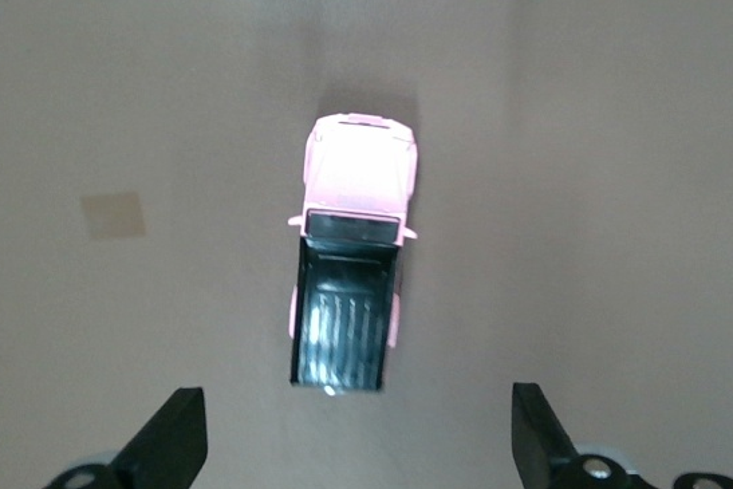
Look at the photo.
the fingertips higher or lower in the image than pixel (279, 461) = higher
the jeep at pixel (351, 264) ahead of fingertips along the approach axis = 7 cm
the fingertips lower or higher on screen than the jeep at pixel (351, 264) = lower
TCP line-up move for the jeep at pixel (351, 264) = 1 cm left; 3 cm up
